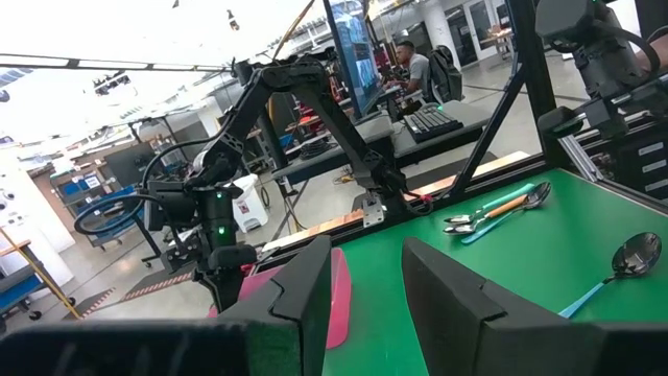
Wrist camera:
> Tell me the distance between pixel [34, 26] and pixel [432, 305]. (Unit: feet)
approx 15.1ft
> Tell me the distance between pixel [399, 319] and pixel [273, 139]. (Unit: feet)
approx 2.9ft
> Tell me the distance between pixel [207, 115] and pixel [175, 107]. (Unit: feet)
approx 1.5ft
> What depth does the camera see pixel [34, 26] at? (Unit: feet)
Estimated at 10.6ft.
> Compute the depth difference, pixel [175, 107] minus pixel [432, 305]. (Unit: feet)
16.5ft farther.
